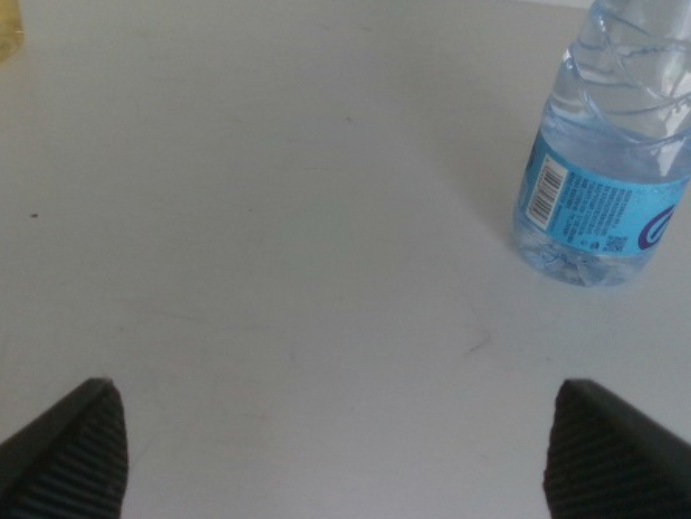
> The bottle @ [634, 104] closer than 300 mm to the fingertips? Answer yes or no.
yes
